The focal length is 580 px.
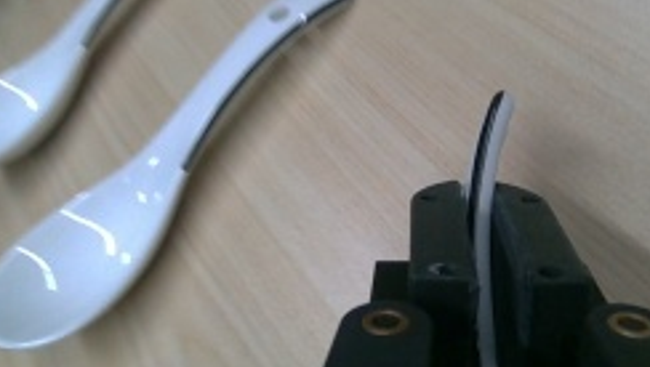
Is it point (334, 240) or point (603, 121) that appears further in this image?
point (334, 240)

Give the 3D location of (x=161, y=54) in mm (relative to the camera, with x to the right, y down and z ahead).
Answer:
(-55, -44, 209)

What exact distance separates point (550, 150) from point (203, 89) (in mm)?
96

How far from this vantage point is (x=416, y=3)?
0.501ft

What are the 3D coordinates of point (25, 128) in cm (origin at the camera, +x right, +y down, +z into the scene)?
(-10.0, -1.8, 21.3)

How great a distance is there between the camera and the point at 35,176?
0.225 metres

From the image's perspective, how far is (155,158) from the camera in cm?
17.0

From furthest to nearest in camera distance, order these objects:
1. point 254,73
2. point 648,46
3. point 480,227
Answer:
point 254,73
point 648,46
point 480,227

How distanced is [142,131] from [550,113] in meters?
0.132

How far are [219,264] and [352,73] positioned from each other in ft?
0.205

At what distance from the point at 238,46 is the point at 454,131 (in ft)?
0.224

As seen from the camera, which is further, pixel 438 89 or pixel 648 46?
pixel 438 89

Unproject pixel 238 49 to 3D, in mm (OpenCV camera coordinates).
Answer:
(-23, -37, 166)

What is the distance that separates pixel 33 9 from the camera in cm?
27.2

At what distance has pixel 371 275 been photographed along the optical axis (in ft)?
0.436

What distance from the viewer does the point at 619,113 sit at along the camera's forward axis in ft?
0.368

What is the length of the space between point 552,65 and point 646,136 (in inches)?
1.08

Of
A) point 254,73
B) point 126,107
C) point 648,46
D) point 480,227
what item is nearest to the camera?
point 480,227

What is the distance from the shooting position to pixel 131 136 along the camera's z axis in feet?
0.660

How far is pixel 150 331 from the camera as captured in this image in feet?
0.545

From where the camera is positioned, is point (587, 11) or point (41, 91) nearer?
point (587, 11)

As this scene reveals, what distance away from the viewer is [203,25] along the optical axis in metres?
0.201

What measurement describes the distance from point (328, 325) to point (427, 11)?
0.084 metres
